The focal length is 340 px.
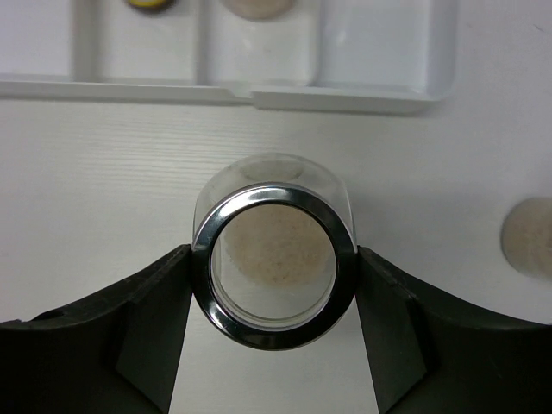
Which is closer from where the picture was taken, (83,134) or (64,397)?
(64,397)

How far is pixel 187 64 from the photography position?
251 millimetres

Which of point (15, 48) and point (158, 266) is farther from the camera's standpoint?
point (15, 48)

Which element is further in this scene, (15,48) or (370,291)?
(15,48)

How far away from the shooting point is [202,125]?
25.8 centimetres

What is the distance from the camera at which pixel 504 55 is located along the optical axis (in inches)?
10.29

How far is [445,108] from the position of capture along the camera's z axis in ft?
0.860

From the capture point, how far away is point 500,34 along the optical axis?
26.0 cm

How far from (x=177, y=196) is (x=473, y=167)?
23.3cm

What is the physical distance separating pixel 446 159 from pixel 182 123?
0.206 meters

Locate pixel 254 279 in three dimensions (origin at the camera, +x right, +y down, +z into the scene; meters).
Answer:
(-0.008, 0.030, 0.140)

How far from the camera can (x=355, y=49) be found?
0.256 meters

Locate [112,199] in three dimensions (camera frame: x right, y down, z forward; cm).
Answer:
(-12.3, -0.5, 25.9)

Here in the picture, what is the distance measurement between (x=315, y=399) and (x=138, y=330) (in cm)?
23.0

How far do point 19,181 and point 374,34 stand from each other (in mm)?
293

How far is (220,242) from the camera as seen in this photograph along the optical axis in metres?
0.136

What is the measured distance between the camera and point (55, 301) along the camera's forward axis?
10.30 inches

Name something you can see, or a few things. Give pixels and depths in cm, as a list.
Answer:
- white tray (345, 97): 22.3 cm
